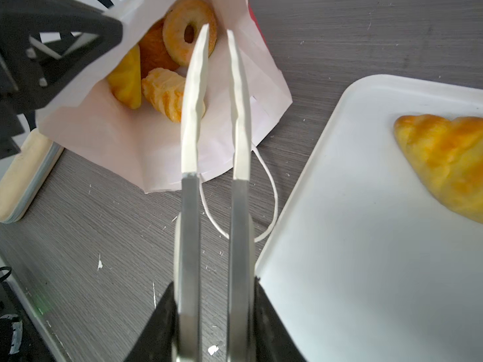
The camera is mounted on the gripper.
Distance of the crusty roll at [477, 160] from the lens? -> 15.9 centimeters
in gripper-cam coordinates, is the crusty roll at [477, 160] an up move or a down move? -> up
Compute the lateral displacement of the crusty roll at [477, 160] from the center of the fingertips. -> right: 19.0 centimeters
